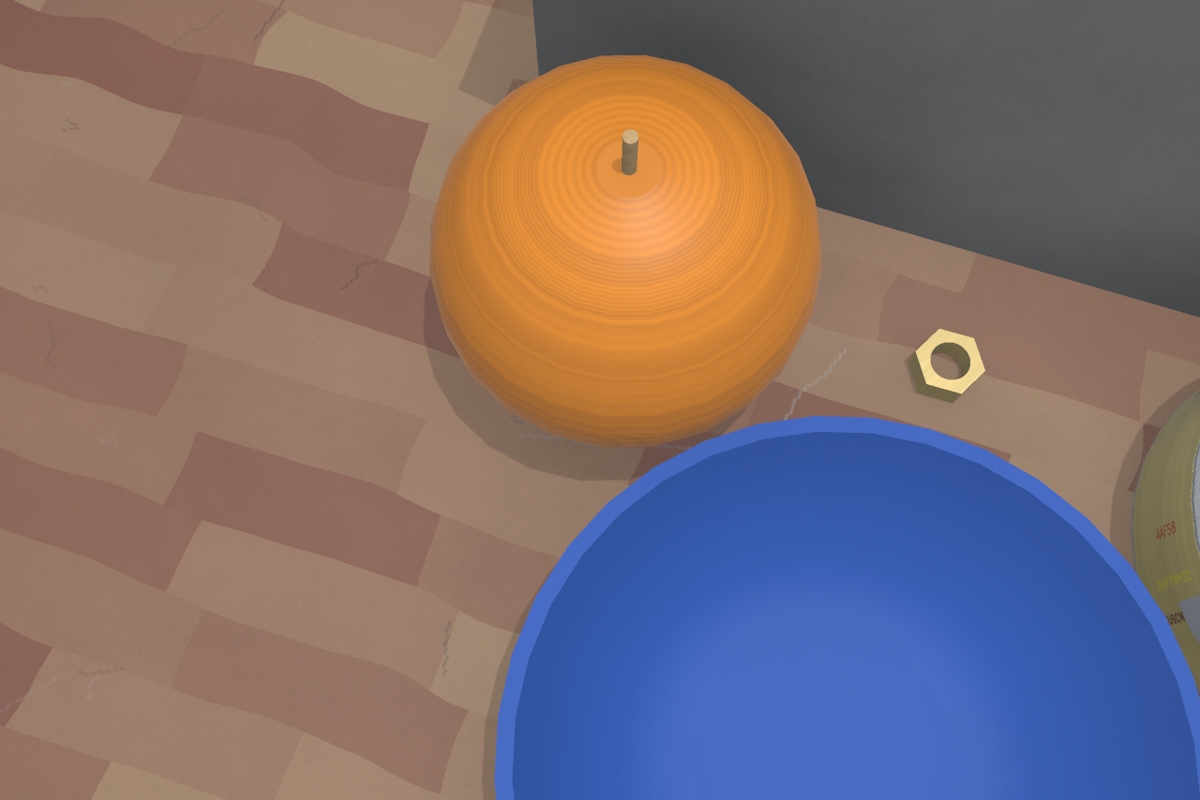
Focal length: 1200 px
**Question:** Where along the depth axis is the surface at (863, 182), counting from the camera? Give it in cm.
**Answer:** 25.3 centimeters

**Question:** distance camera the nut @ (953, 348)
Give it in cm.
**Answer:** 25.5 centimeters

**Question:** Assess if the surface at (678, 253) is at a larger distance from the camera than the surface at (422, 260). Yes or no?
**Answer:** No

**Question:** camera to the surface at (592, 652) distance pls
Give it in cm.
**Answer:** 22.3 centimeters

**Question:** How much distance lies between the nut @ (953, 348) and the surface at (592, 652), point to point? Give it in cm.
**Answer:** 10.1 centimeters

